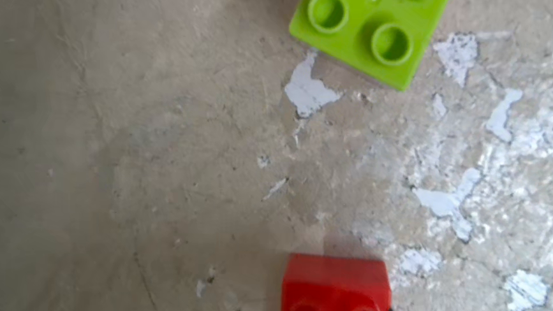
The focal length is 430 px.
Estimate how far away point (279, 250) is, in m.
0.143
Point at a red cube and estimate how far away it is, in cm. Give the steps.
Pixel: (335, 290)
Endpoints: (281, 293), (390, 301)
Apparent span = √((390 − 281)² + (301 − 293)²) = 109 px
Real span ≈ 3.1 cm
Distance from the camera = focal length × real span ÷ apparent span = 430 × 3.1 ÷ 109 = 12.2 cm
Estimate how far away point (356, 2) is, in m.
0.101
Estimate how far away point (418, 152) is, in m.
0.139
